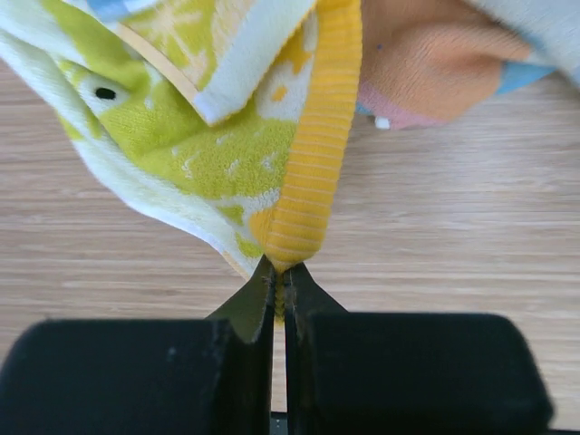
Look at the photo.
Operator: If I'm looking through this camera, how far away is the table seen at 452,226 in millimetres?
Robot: It's 203mm away.
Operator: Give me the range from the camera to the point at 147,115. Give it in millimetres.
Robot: The camera is 164mm from the point at 147,115.
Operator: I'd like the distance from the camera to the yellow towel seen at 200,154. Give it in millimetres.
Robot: I'd estimate 164mm.
